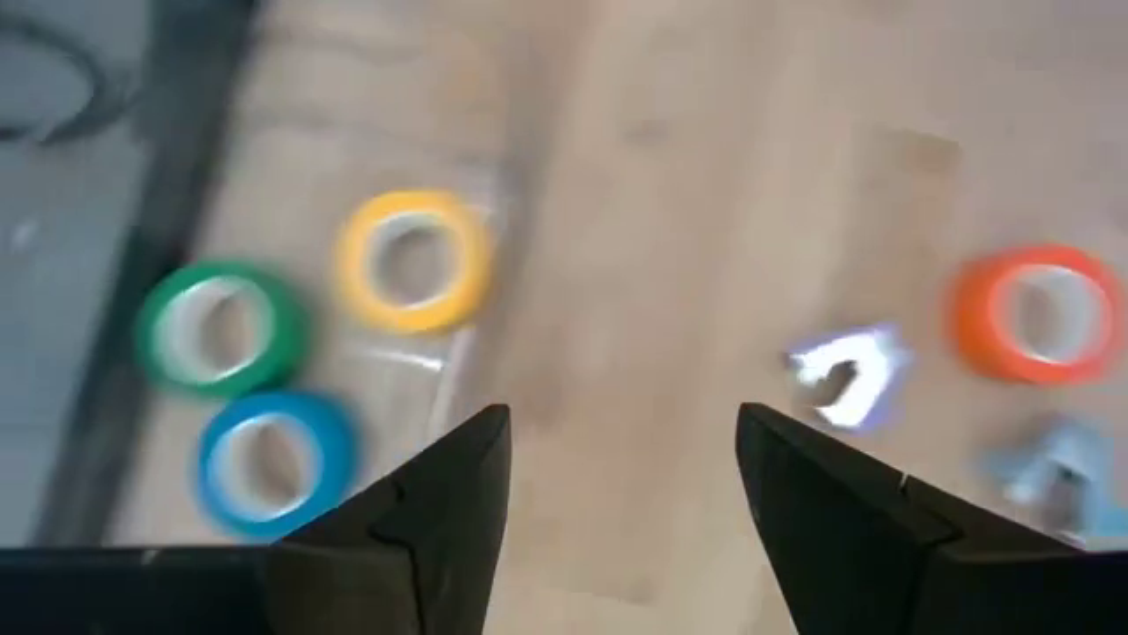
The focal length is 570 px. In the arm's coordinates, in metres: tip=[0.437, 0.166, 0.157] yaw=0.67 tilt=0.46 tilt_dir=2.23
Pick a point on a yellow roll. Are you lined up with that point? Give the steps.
Yellow roll: pixel (409, 209)
Spot straight below the gripper: (590, 402)
Gap right in the image: about -0.077 m
Gap up in the image: about 0.081 m
Image right, in the arm's axes = (cos(yaw), sin(yaw)) = (cos(0.67), sin(0.67)) = (0.784, 0.621)
Image up, in the arm's axes = (-sin(yaw), cos(yaw)) = (-0.621, 0.784)
Move = gap right * image right + gap up * image up = -0.077 * (0.784, 0.621) + 0.081 * (-0.621, 0.784) = (-0.111, 0.016) m
Goal = tip + move = (0.437, 0.166) + (-0.111, 0.016) = (0.326, 0.182) m
Distance to move = sqrt((-0.111)^2 + 0.016^2) = 0.112 m
Lined up (within 0.02 m)? 0.112 >= 0.02, so no
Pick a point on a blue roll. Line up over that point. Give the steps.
Blue roll: pixel (304, 413)
Spot straight below the gripper: (590, 402)
Gap right in the image: about -0.122 m
Gap up in the image: about -0.004 m
Image right, in the arm's axes = (cos(yaw), sin(yaw)) = (cos(0.67), sin(0.67)) = (0.784, 0.621)
Image up, in the arm's axes = (-sin(yaw), cos(yaw)) = (-0.621, 0.784)
Move = gap right * image right + gap up * image up = -0.122 * (0.784, 0.621) + (-0.004) * (-0.621, 0.784) = (-0.093, -0.079) m
Goal = tip + move = (0.437, 0.166) + (-0.093, -0.079) = (0.344, 0.087) m
Distance to move = sqrt((-0.093)^2 + (-0.079)^2) = 0.122 m
Lined up already (within 0.02 m)? 0.122 >= 0.02, so no
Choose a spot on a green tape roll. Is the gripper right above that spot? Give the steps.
Green tape roll: pixel (205, 283)
Spot straight below the gripper: (590, 402)
Gap right in the image: about -0.166 m
Gap up in the image: about 0.051 m
Image right, in the arm's axes = (cos(yaw), sin(yaw)) = (cos(0.67), sin(0.67)) = (0.784, 0.621)
Image up, in the arm's axes = (-sin(yaw), cos(yaw)) = (-0.621, 0.784)
Move = gap right * image right + gap up * image up = -0.166 * (0.784, 0.621) + 0.051 * (-0.621, 0.784) = (-0.162, -0.063) m
Goal = tip + move = (0.437, 0.166) + (-0.162, -0.063) = (0.275, 0.103) m
Distance to move = sqrt((-0.162)^2 + (-0.063)^2) = 0.174 m
Lined up (within 0.02 m)? 0.174 >= 0.02, so no
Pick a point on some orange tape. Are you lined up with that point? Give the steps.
Orange tape: pixel (1054, 267)
Spot straight below the gripper: (590, 402)
Gap right in the image: about 0.201 m
Gap up in the image: about 0.057 m
Image right, in the arm's axes = (cos(yaw), sin(yaw)) = (cos(0.67), sin(0.67)) = (0.784, 0.621)
Image up, in the arm's axes = (-sin(yaw), cos(yaw)) = (-0.621, 0.784)
Move = gap right * image right + gap up * image up = 0.201 * (0.784, 0.621) + 0.057 * (-0.621, 0.784) = (0.122, 0.170) m
Goal = tip + move = (0.437, 0.166) + (0.122, 0.170) = (0.559, 0.336) m
Distance to move = sqrt(0.122^2 + 0.170^2) = 0.209 m
Lined up (within 0.02 m)? 0.209 >= 0.02, so no
